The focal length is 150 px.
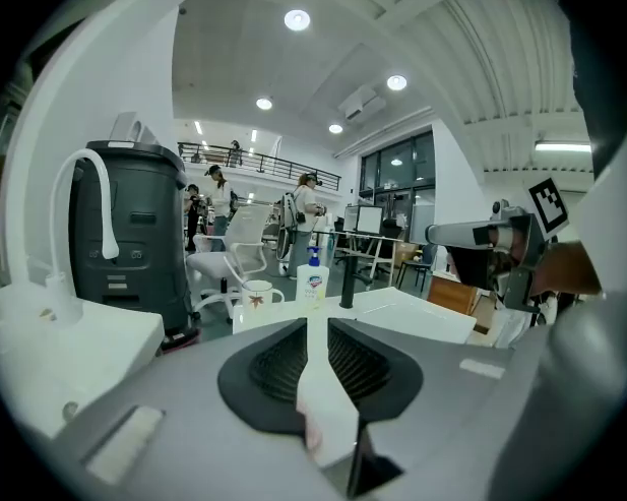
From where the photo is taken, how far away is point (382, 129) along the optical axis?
13.136ft

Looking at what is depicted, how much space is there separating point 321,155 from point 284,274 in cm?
596.2

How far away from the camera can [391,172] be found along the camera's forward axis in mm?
4871

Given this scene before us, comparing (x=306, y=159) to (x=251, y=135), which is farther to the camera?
(x=306, y=159)

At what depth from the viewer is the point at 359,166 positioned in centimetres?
596.1

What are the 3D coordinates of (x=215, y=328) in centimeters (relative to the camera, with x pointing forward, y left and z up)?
(88.5, 66.6, -53.7)

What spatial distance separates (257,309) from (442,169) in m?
5.036

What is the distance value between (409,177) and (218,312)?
5.863 metres

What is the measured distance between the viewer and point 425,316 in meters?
0.438

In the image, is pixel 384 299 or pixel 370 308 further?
pixel 384 299

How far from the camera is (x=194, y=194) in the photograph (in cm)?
279.2

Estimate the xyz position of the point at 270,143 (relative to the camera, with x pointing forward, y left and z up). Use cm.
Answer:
(525.8, 171.3, 424.9)

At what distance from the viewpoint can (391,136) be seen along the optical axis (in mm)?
4062

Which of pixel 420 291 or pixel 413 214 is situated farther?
pixel 413 214

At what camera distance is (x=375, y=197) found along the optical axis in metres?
5.621

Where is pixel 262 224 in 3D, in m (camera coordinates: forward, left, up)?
(1.156, 0.397, 0.206)

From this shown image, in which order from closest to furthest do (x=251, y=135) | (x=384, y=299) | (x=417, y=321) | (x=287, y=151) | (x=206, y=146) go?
(x=417, y=321) → (x=384, y=299) → (x=206, y=146) → (x=251, y=135) → (x=287, y=151)

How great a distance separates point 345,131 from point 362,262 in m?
5.378

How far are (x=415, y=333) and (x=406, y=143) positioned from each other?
6.178 meters

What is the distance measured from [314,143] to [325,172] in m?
1.304

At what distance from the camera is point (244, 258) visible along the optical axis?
1051 millimetres

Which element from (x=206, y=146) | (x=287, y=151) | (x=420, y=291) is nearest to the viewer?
(x=420, y=291)

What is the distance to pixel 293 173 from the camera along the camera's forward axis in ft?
19.119
